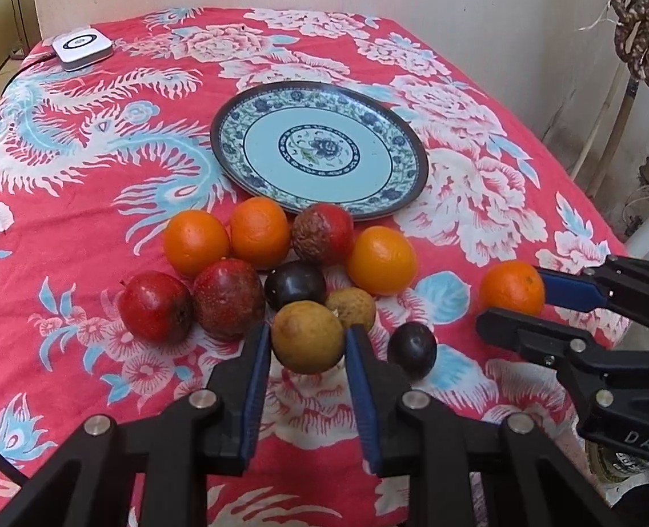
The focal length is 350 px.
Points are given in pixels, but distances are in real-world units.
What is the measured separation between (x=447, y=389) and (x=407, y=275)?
6.0 cm

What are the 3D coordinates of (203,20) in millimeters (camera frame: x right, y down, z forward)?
(-150, -308, 345)

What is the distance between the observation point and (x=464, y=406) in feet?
0.499

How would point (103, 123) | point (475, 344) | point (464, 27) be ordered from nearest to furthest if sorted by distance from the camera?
point (475, 344) < point (103, 123) < point (464, 27)

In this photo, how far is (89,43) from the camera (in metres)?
0.258

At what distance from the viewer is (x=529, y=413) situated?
156mm

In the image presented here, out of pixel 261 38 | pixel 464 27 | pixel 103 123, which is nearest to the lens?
pixel 103 123

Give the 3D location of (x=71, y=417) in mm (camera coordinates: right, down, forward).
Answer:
(-108, 69, 112)

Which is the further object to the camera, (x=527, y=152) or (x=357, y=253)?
(x=527, y=152)

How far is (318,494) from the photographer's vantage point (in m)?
0.120

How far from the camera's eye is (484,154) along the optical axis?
28.4 cm

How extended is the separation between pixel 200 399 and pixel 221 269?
6.9cm

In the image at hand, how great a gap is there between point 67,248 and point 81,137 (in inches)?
4.00

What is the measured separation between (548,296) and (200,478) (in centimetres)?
17.2

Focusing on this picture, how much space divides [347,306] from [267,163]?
0.112m

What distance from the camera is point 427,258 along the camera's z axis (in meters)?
0.201

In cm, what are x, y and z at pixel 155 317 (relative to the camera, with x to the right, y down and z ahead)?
(-6.5, 2.2, 12.4)

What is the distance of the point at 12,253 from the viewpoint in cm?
14.3

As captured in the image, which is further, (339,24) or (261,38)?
(339,24)

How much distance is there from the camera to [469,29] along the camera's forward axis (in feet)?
1.787

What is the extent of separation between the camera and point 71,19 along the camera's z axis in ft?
0.934

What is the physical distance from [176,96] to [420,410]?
0.282m

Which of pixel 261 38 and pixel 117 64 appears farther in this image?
pixel 261 38
